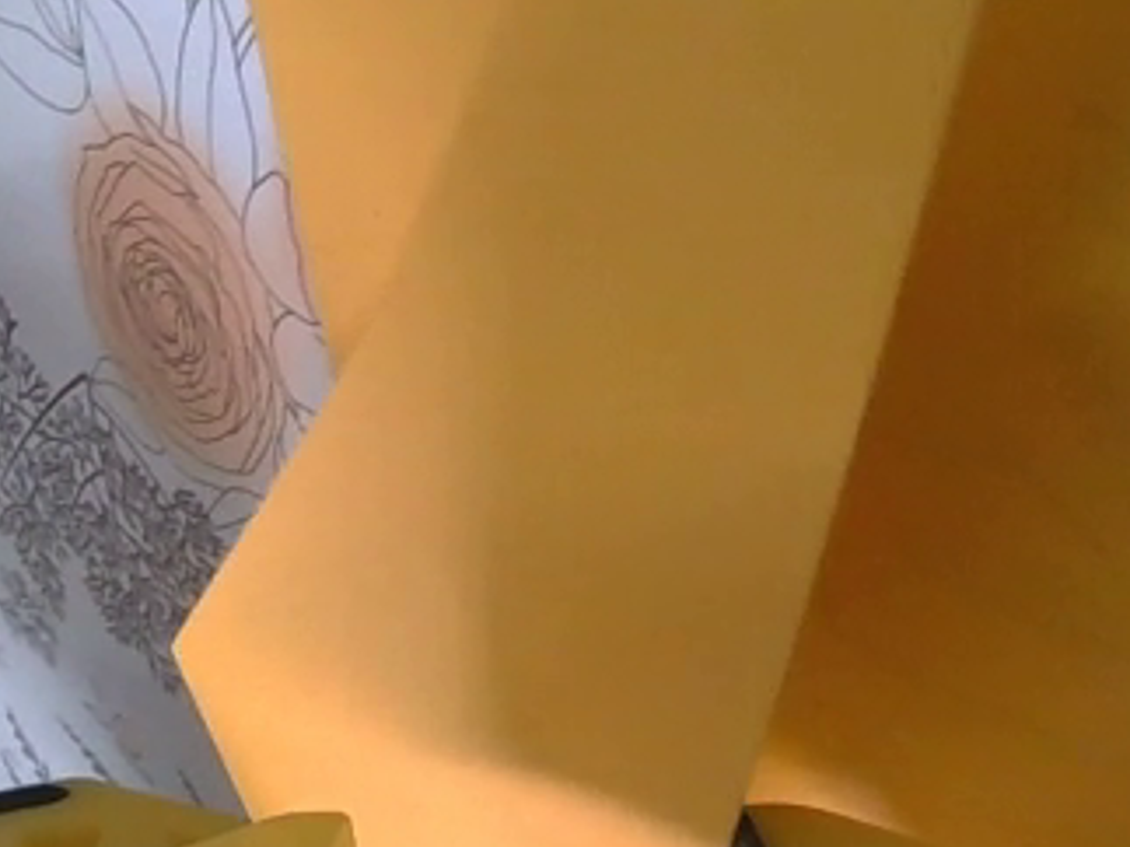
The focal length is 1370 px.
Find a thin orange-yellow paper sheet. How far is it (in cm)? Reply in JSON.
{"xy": [498, 628], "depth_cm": 9.7}
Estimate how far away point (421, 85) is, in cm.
10.3
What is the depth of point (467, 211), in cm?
8.1
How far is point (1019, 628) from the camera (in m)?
0.08
